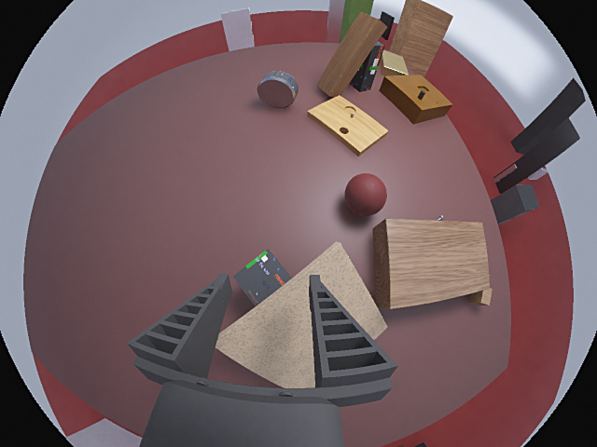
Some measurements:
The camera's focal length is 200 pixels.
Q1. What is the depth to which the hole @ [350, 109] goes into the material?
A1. 6mm

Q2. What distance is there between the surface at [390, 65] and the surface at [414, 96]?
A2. 196mm

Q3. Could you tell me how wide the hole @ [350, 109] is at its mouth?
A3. 26mm

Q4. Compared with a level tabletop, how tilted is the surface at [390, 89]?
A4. 89°

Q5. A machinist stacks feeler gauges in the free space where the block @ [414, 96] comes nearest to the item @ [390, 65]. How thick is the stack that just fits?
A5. 21mm

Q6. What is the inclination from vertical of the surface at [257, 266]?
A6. 90°

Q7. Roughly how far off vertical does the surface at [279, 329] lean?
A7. 58°

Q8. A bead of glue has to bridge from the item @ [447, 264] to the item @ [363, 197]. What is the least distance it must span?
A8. 16mm

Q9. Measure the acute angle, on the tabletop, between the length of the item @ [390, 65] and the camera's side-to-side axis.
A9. 75°

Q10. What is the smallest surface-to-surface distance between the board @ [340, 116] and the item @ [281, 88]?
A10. 36mm

